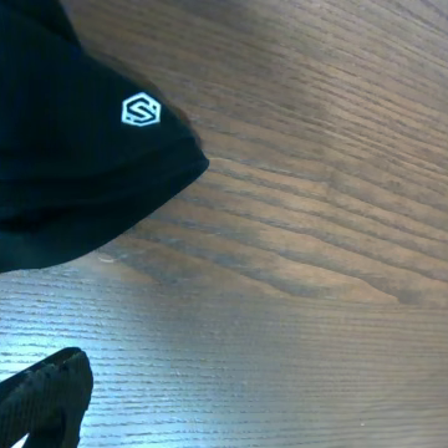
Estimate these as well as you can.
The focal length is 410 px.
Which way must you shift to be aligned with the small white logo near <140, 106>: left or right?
left
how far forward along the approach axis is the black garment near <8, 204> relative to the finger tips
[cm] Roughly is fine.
8 cm
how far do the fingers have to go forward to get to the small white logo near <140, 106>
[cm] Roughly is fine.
12 cm
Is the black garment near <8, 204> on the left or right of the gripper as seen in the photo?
left
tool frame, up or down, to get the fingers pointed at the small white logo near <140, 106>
up
